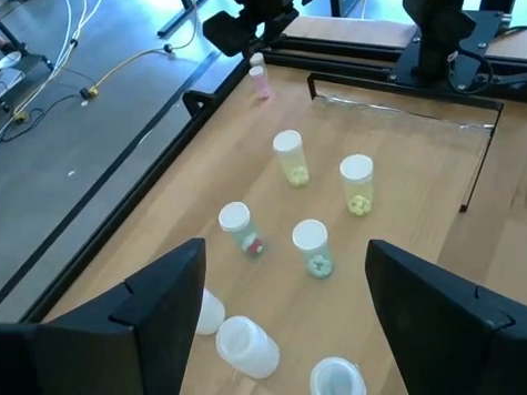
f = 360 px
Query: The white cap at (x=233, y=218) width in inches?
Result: 1.1
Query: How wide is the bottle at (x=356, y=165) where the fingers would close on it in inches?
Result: 0.9
